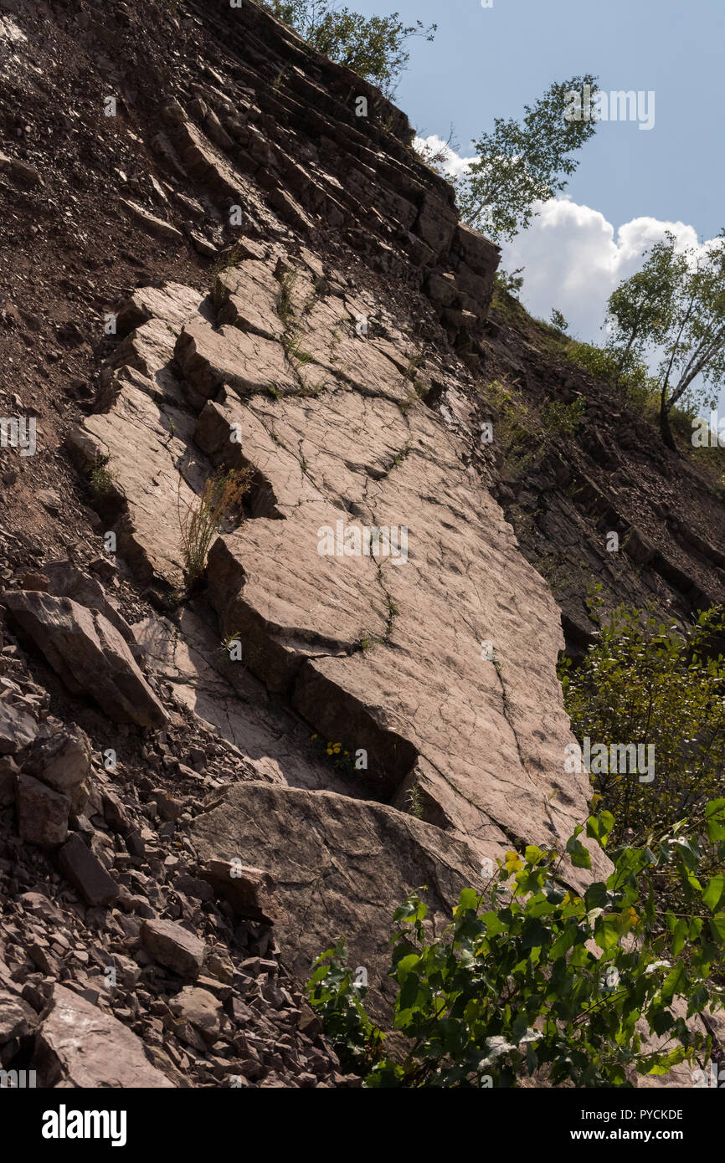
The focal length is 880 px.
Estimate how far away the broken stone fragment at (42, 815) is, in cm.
289.1
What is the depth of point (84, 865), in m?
2.932
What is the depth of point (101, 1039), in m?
2.295
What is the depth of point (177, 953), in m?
2.900
